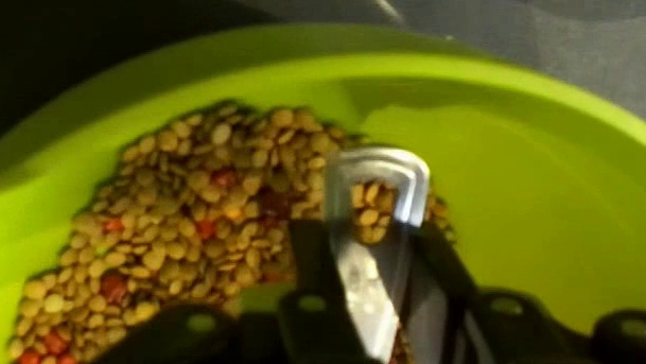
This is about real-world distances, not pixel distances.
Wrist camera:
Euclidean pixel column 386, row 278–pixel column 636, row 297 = 6.4 cm
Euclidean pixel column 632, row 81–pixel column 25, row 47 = 16.7 cm
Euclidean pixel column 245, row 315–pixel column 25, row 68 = 9.5 cm
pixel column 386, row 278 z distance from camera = 17.3 cm
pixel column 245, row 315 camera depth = 13.3 cm
